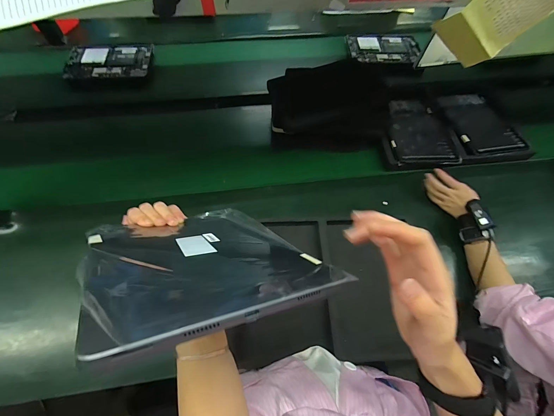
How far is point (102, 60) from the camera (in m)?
0.906
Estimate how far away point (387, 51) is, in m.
1.028
